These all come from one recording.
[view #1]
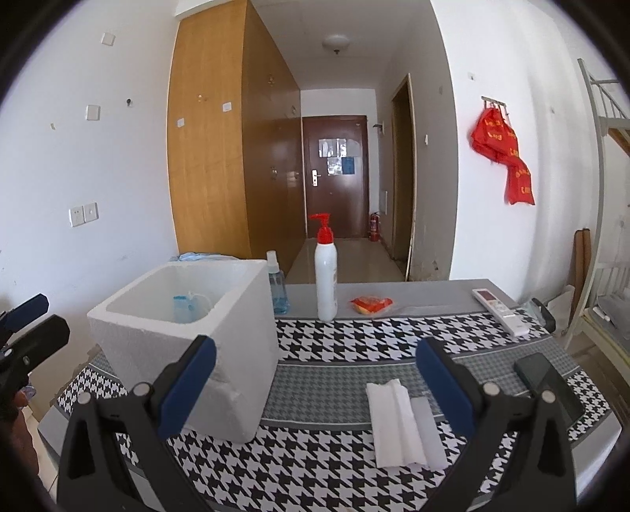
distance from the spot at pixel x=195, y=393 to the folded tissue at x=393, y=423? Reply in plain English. The actual distance between the spot at pixel x=195, y=393 and the folded tissue at x=393, y=423 is close to 23.0 centimeters.
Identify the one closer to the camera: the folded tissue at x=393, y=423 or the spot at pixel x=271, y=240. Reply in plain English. Between the folded tissue at x=393, y=423 and the spot at pixel x=271, y=240, the one that comes first in depth is the folded tissue at x=393, y=423.
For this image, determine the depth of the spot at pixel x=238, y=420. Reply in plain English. The distance from the camera to the spot at pixel x=238, y=420 is 19.0 centimeters.
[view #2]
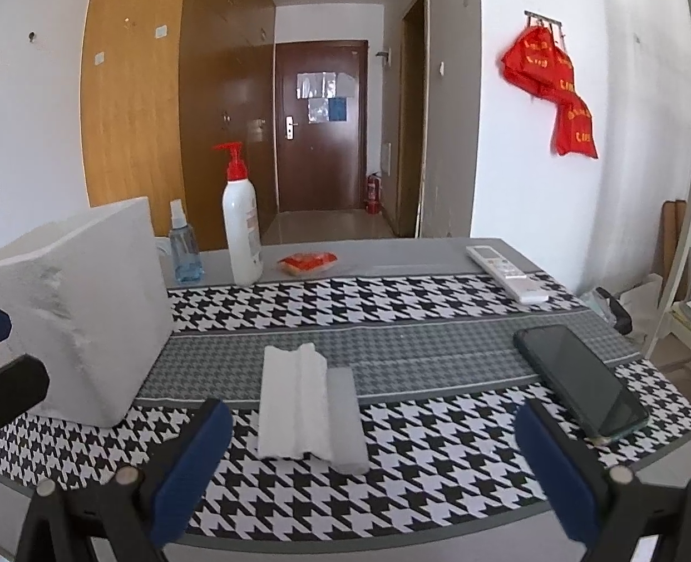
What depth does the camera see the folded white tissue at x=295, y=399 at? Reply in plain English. The folded white tissue at x=295, y=399 has a depth from the camera of 25.1 centimeters.
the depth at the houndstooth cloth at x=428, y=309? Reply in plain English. The depth of the houndstooth cloth at x=428, y=309 is 39.4 centimeters.
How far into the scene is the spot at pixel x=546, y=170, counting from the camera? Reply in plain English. In camera coordinates, the spot at pixel x=546, y=170 has a depth of 127.4 centimeters.
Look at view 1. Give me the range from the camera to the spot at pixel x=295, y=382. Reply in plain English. The spot at pixel x=295, y=382 appears at a camera distance of 30.9 centimeters.
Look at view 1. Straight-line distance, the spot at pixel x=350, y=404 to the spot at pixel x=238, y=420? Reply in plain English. The spot at pixel x=350, y=404 and the spot at pixel x=238, y=420 are 14.3 centimeters apart.
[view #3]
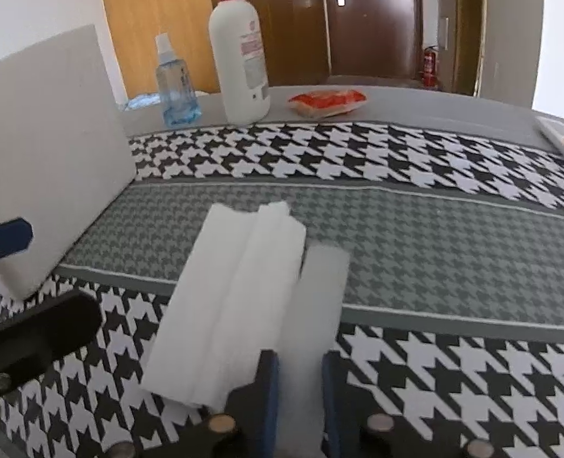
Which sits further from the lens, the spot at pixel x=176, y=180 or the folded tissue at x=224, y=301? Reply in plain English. In terms of distance to the camera, between the folded tissue at x=224, y=301 and the spot at pixel x=176, y=180 the larger belongs to the spot at pixel x=176, y=180.
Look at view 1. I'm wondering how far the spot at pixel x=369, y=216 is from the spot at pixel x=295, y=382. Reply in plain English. The vector from the spot at pixel x=295, y=382 to the spot at pixel x=369, y=216 has a length of 373.1 centimeters.
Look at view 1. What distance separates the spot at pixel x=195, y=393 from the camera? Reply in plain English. From the lens, the spot at pixel x=195, y=393 is about 7.8 centimeters away.
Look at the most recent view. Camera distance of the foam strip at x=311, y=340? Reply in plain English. By my estimate, the foam strip at x=311, y=340 is 12.7 centimeters from the camera.
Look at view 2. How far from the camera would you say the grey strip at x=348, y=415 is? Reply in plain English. Seen from the camera, the grey strip at x=348, y=415 lies at a depth of 24.2 centimeters.
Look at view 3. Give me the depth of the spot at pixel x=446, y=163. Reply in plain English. By my estimate, the spot at pixel x=446, y=163 is 24.5 centimeters from the camera.
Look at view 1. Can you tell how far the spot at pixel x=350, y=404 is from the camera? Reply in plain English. The spot at pixel x=350, y=404 sits 26.7 centimeters from the camera.
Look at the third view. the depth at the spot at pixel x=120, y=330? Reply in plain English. In camera coordinates, the spot at pixel x=120, y=330 has a depth of 15.6 centimeters.
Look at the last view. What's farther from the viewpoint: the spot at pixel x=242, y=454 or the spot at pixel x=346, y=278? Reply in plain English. Of the spot at pixel x=242, y=454 and the spot at pixel x=346, y=278, the more distant from the viewpoint is the spot at pixel x=346, y=278.
